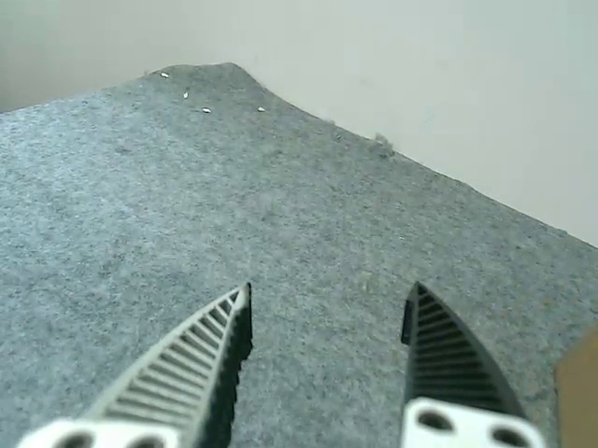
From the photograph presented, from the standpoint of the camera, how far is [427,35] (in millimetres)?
402

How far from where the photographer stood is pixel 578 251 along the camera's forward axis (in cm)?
32.9

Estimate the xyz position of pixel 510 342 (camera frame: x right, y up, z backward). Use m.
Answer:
(0.129, -0.070, -0.257)

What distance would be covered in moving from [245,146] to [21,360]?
216 mm

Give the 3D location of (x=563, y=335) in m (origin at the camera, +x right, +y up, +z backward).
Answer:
(0.169, -0.069, -0.268)

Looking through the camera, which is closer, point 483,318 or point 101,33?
point 483,318

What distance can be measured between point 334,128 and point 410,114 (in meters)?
0.10

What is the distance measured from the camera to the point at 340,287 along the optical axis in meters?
0.26

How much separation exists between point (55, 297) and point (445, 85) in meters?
0.38

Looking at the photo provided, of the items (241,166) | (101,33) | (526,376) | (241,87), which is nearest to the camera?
(526,376)

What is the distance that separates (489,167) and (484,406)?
0.38 m

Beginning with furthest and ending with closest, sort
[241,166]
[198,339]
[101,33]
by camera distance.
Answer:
[101,33] → [241,166] → [198,339]

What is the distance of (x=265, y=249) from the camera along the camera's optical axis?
0.895 feet

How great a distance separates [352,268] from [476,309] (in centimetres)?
8.2

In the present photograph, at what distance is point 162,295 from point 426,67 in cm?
33.1

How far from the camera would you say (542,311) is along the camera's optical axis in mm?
279

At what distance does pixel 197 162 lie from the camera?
322 millimetres

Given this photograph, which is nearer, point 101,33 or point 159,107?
point 159,107

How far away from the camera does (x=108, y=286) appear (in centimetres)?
23.5

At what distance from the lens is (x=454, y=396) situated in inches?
3.31

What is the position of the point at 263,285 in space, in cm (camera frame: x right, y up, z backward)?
(-2.0, -3.5, -25.3)

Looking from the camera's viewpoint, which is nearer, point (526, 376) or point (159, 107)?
point (526, 376)

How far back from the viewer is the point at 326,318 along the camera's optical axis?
24.5 cm
